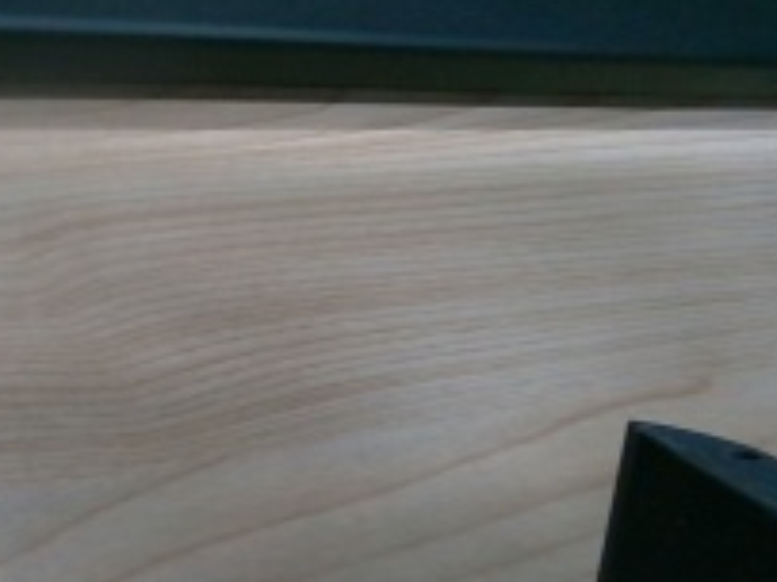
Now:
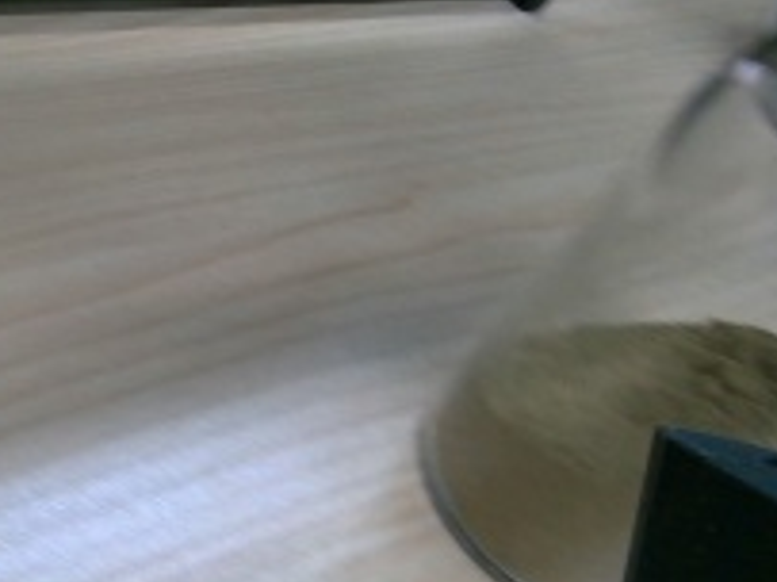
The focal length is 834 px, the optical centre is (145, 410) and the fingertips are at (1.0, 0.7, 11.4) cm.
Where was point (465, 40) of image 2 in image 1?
[759, 163]
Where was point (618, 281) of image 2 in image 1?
out of view
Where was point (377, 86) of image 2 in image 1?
[653, 218]
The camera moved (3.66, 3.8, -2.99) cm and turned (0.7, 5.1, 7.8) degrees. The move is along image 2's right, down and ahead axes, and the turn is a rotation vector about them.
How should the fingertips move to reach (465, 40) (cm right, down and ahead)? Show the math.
Same point in image 1: (759, 163)
Lens distortion: small
Without the rotation = (759, 163) rotated by (-0.7, -5.1, -7.8) degrees = (614, 116)
Parallax in x = 614 − 465 = 149 px
Pixels from centre = 614 − 145 = 469 px
Depth = (focal length × move right − pixels from centre × move ahead) ÷ parallax = (834 × 3.66 − 469 × (-2.99)) ÷ 149 = (3052.44 − (-1402.31)) ÷ 149 = 4454.75 ÷ 149 = 29.9 cm
Right of the camera = (x − centre x) × depth ÷ focal length = (465 − 145) × 29.9 ÷ 834 = 11.5 cm
Down from the camera = (y − centre y) × depth ÷ focal length = (40 − 410) × 29.9 ÷ 834 = -13.3 cm
From the fingertips = (right, down, depth) − fingertips = (11.5, -13.3, 29.9) − (1.0, 0.7, 11.4) = (10.5, -14.0, 18.5) cm
Between the fingers? no
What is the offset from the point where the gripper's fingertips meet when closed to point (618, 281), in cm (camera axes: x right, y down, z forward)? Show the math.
Same point in image 1: out of view, so can't triangulate
Depth ≈ 13.0 cm
Right of the camera = (x − centre x) × depth ÷ focal length = (618 − 145) × 13.0 ÷ 834 = 7.4 cm
Down from the camera = (y − centre y) × depth ÷ focal length = (281 − 410) × 13.0 ÷ 834 = -2.0 cm
From the fingertips = (right, down, depth) − fingertips = (7.4, -2.0, 13.0) − (1.0, 0.7, 11.4) = (6.4, -2.7, 1.6) cm
Between the fingers? no
